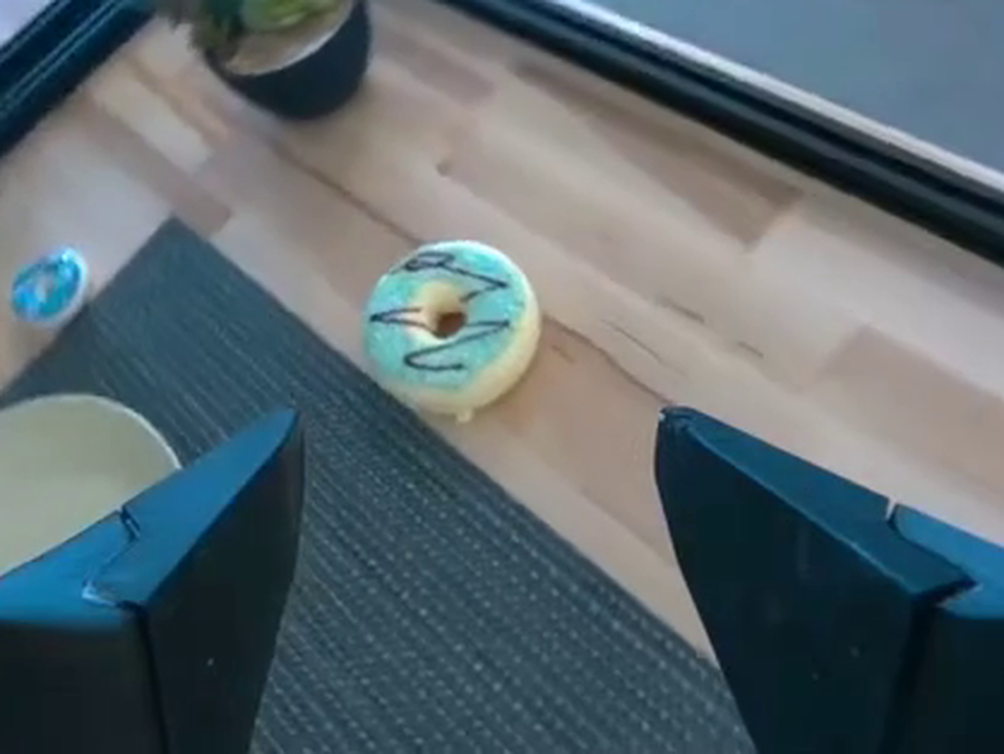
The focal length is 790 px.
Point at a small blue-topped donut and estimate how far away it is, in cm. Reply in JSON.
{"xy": [452, 313], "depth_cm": 36.1}
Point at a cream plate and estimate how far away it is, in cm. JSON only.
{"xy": [34, 474], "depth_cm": 39.8}
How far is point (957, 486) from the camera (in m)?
0.293
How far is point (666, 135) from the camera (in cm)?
40.1
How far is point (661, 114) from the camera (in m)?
0.407
